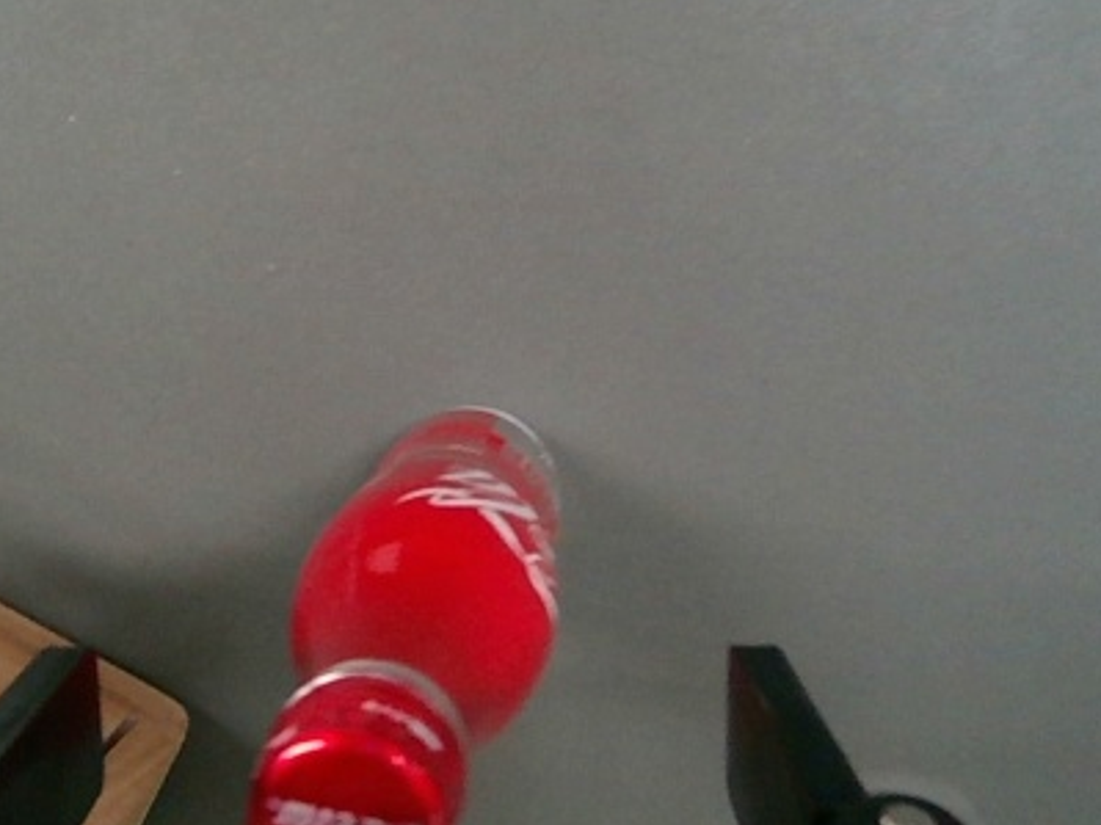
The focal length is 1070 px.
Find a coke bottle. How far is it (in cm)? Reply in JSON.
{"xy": [420, 619], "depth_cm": 18.9}
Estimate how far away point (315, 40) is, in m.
0.315
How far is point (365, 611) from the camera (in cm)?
19.1
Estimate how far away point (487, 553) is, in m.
0.205
